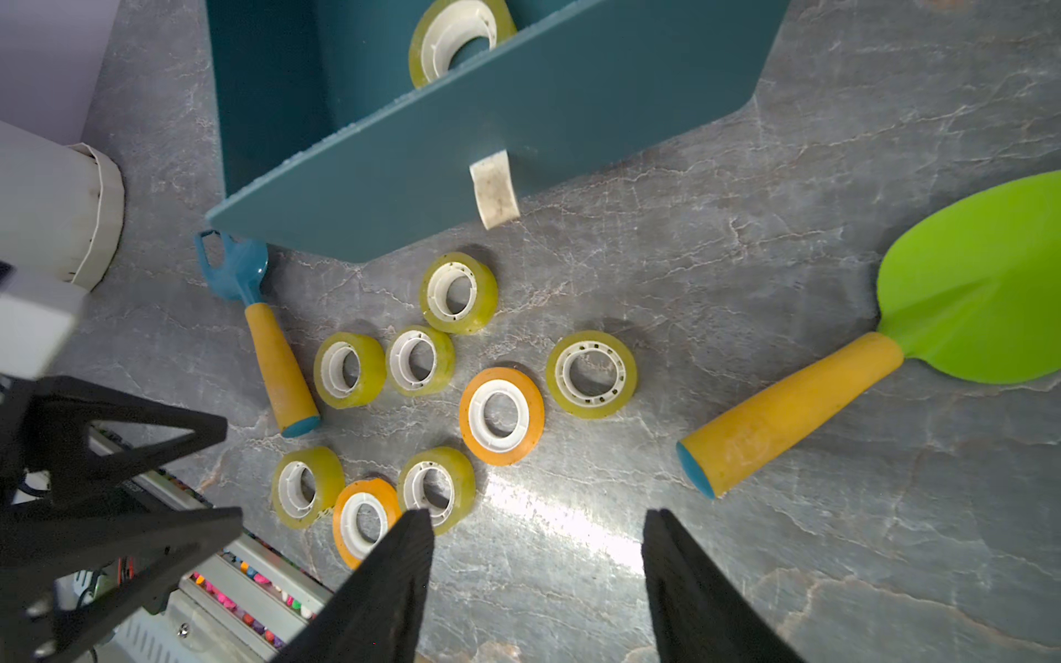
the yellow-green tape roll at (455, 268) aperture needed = 5 centimeters
